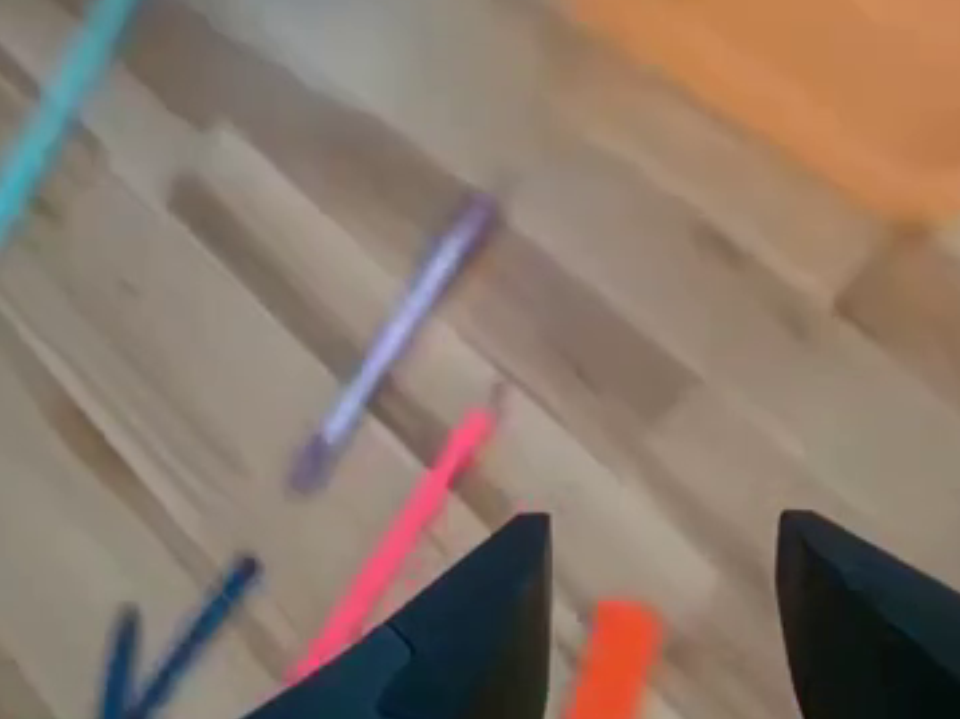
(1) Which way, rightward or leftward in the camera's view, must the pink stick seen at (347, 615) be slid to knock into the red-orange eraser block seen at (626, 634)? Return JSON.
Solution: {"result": "rightward"}
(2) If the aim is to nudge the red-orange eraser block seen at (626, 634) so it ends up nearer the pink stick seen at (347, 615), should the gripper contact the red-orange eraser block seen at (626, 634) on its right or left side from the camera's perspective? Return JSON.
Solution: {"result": "right"}
